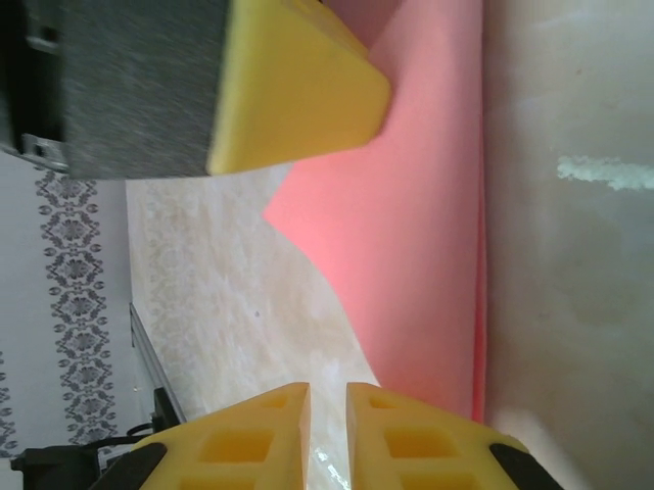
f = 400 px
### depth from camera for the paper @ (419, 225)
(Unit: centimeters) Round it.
10cm

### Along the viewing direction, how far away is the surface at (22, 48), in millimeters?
71mm

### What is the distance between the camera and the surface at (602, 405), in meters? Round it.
0.08m

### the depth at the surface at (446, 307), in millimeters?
102mm

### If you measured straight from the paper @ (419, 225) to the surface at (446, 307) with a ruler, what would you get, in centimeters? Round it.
2cm

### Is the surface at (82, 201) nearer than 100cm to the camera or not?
yes

